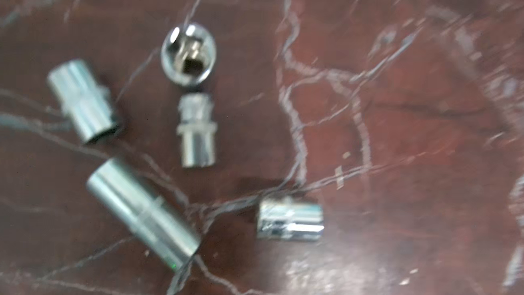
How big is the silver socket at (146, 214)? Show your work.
Real size ≈ 4.7 cm
Opposite edges: (99, 167), (190, 258)
Apparent size = √((190 − 99)² + (258 − 167)²) = 129 px
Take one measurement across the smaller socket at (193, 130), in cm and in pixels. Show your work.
Real size ≈ 1.5 cm
Opposite edges: (177, 130), (216, 130)
Apparent size = 216 − 177 = 39 px
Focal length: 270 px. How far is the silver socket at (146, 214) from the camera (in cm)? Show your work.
Depth = focal length × real size / apparent size = 270 × 4.7 / 129 = 9.8 cm
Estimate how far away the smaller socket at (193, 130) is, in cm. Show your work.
Depth = focal length × real size / apparent size = 270 × 1.5 / 39 = 10.4 cm
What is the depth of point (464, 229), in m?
0.132
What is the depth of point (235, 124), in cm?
11.8
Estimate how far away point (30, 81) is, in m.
0.110
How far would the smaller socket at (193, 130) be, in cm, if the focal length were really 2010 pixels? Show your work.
Depth = focal length × real size / apparent size = 2010 × 1.5 / 39 = 77.3 cm
